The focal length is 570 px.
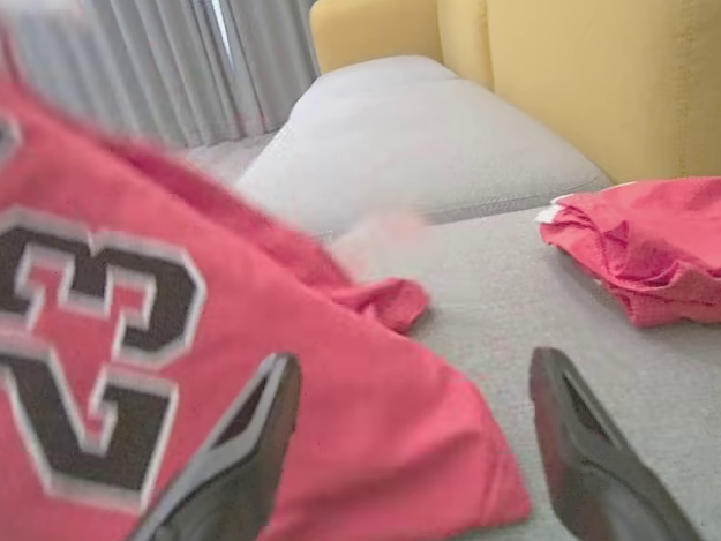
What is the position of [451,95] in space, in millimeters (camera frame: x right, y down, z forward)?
(201, -382, 1268)

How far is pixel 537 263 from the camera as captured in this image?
37.9 centimetres

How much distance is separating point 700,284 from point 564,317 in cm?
7.4

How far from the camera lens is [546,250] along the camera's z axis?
0.395 m

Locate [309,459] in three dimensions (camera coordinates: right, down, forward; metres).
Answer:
(-0.019, 0.071, 0.210)

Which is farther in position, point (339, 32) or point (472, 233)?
point (339, 32)

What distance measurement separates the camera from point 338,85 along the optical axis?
6.564 feet

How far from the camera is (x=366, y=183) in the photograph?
0.742 metres

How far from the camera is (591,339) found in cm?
28.7

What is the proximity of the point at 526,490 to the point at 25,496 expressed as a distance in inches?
6.97

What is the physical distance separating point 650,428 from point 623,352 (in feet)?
0.175

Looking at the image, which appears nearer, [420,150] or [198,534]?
[198,534]

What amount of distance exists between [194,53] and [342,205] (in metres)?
3.387

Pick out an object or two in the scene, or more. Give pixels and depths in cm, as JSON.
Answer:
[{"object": "yellow back cushion", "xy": [706, 13], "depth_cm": 54.9}]

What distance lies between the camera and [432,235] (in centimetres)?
47.5

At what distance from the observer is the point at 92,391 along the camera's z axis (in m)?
0.195

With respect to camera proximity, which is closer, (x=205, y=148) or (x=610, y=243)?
(x=610, y=243)

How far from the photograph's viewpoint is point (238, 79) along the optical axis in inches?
147.36
